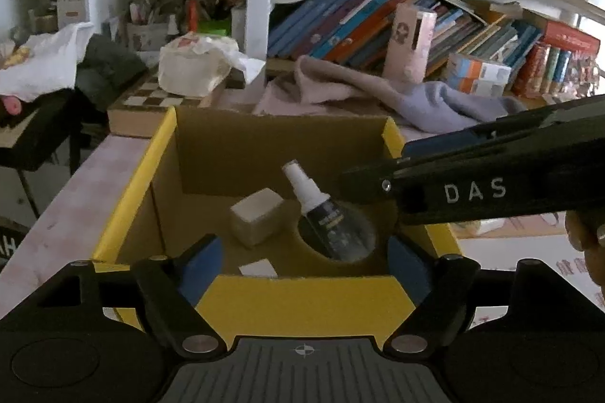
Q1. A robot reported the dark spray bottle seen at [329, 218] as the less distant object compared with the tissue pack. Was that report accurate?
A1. Yes

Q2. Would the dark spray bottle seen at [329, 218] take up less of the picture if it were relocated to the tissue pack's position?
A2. Yes

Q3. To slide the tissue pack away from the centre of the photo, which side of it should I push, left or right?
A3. Right

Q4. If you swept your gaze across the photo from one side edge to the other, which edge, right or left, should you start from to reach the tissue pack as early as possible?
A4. Left

